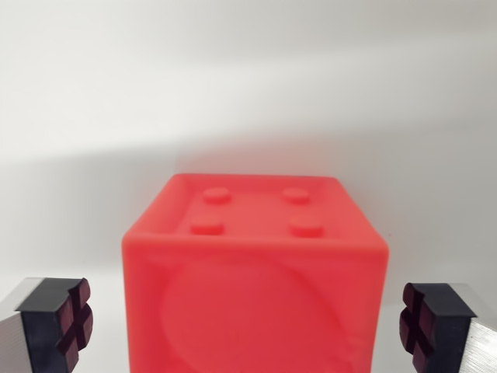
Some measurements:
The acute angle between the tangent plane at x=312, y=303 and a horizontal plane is 1°.
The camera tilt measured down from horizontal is 73°.
